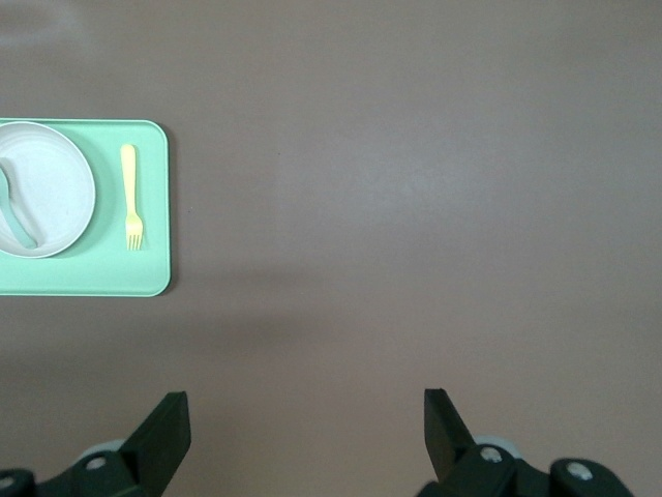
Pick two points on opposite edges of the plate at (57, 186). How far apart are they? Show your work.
Real size ~ 19.4 cm
Opposite edges: (48, 126), (48, 256)
Size in pixels = 256 - 126 = 130 px
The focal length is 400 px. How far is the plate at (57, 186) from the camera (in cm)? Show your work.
Distance = focal length * real size / size in pixels = 400 * 19.4 / 130 = 59.7 cm
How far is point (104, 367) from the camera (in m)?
0.629
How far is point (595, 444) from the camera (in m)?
0.643
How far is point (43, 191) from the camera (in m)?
0.601
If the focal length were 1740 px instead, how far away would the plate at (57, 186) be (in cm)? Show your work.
Distance = focal length * real size / size in pixels = 1740 * 19.4 / 130 = 259.7 cm
